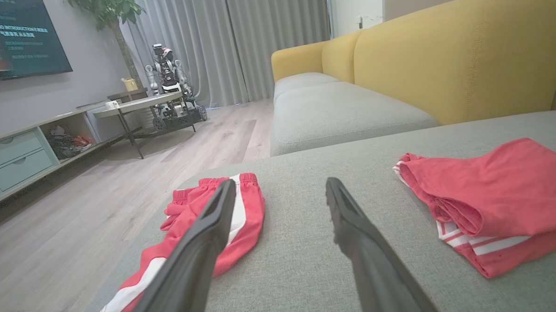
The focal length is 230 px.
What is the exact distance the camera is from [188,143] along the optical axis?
2252mm

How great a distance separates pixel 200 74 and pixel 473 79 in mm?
3799

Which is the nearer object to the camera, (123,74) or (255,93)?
(123,74)

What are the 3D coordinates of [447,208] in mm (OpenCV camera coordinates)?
(199, 62, 265)

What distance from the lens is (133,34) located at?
10.853ft

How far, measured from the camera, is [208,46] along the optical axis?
139.63 inches

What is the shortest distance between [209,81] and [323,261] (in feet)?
12.99

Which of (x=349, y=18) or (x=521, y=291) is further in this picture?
(x=349, y=18)

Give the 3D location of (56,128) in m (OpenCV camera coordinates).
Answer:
(-2.032, -0.249, 2.009)

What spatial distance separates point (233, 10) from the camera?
3.34m

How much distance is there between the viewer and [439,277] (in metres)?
0.23

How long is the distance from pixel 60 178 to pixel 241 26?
2.98 m

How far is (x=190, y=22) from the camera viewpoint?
339.5 centimetres

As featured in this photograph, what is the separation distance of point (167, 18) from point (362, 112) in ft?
12.34

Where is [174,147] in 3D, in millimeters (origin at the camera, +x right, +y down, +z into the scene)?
(-989, -79, 2188)

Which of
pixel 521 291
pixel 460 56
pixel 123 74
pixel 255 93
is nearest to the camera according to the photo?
pixel 521 291

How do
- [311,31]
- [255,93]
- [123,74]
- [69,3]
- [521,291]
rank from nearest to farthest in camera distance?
1. [521,291]
2. [69,3]
3. [123,74]
4. [311,31]
5. [255,93]

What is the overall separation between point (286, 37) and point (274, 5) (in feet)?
1.58

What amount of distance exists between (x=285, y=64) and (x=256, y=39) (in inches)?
42.43

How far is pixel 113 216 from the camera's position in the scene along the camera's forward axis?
127.2cm

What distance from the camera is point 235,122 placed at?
2669 millimetres

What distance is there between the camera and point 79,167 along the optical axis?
219.9 cm

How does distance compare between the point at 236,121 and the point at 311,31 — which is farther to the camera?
the point at 311,31
